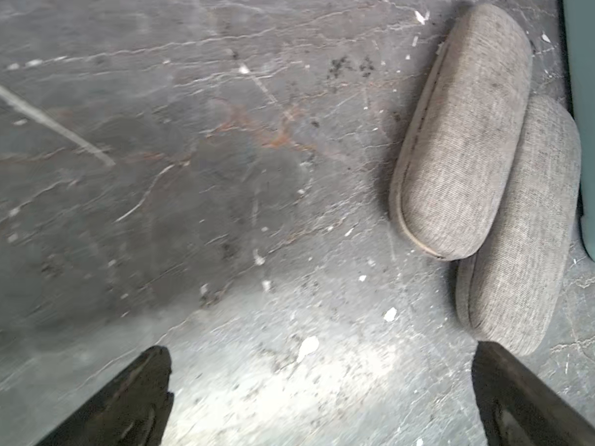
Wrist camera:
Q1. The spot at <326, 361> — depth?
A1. roughly 0.186 metres

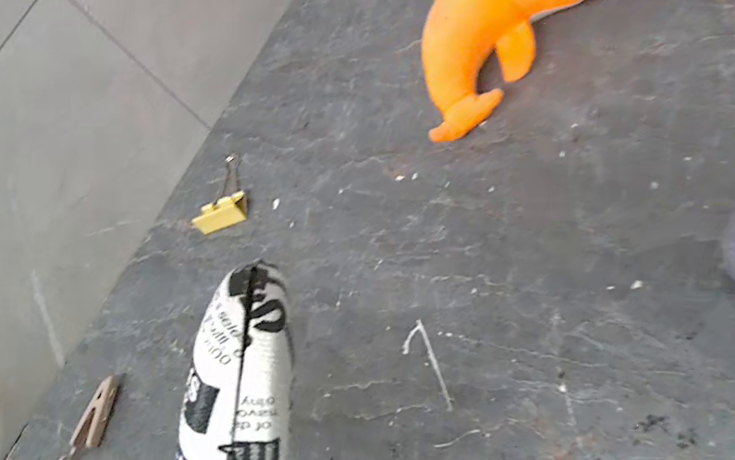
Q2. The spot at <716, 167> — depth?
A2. roughly 0.389 metres

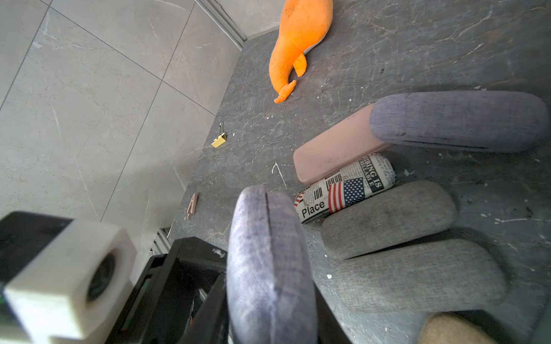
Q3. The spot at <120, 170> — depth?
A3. roughly 0.574 metres

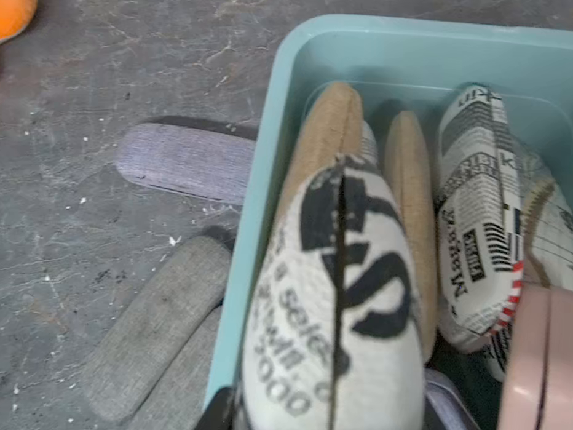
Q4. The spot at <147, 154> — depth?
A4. roughly 0.421 metres

